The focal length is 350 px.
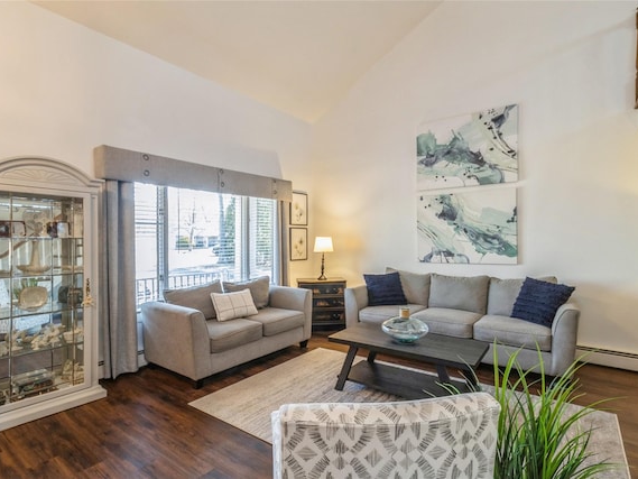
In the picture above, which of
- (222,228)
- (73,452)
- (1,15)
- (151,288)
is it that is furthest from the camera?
(222,228)

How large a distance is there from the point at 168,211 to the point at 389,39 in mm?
3606

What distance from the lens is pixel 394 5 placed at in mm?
4153

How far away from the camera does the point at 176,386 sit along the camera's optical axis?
3.06 meters

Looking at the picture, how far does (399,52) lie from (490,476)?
5.07m

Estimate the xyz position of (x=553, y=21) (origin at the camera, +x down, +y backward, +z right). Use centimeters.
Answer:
(-233, -381, 251)

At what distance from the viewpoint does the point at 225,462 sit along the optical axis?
2042 mm

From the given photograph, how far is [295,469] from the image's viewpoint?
2.93ft

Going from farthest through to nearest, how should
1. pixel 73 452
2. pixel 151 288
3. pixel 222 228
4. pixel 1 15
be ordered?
pixel 222 228 > pixel 151 288 > pixel 1 15 > pixel 73 452

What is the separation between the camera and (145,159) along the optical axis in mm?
3444

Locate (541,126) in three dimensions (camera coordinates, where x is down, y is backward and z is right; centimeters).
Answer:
(-124, -391, 243)

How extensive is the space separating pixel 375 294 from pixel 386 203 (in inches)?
54.9

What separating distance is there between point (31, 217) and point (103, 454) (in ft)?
5.89

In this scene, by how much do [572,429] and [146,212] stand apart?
4.09 metres

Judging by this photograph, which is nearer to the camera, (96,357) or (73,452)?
(73,452)

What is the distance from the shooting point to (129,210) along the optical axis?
3301 mm

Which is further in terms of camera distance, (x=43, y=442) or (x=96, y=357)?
(x=96, y=357)

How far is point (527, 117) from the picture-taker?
13.1 feet

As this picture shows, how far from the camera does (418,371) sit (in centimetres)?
319

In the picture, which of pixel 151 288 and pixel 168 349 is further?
pixel 151 288

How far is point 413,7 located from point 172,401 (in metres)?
4.98

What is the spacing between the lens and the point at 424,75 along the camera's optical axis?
4.67 meters

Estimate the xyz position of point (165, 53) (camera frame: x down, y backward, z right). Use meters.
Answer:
(-1.94, -3.62, -1.60)
